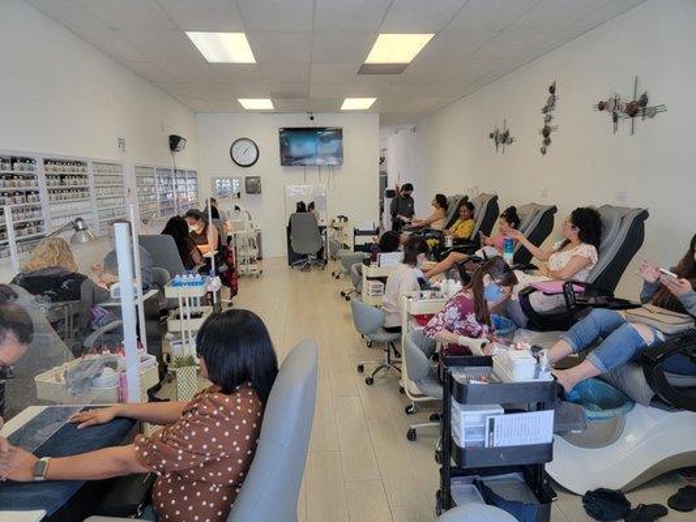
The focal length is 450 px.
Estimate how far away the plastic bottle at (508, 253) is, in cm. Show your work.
Edge pixels: (509, 237), (507, 263)
Real span ≈ 27.0 cm
Span in the image = sqrt((509 - 507)^2 + (263 - 237)^2) = 26 px
Depth = focal length * real span / span in the image = 450 * 27.0 / 26 = 467.3 cm
